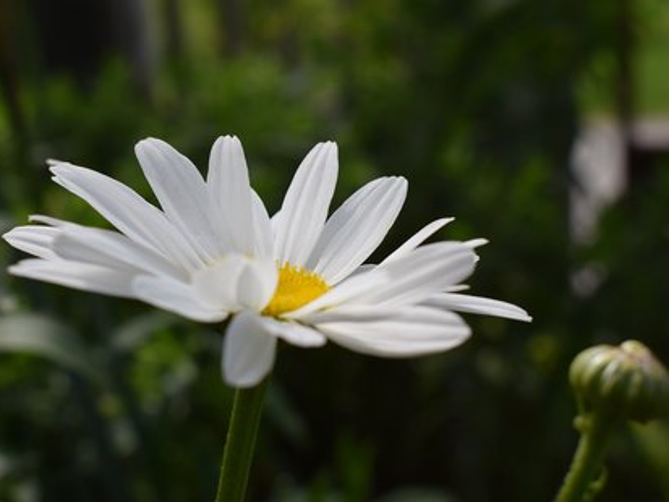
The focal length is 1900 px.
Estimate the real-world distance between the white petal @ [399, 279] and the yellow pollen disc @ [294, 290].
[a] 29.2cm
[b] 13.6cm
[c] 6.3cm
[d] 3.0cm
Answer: d
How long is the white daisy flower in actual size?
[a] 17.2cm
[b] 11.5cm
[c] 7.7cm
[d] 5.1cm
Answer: c
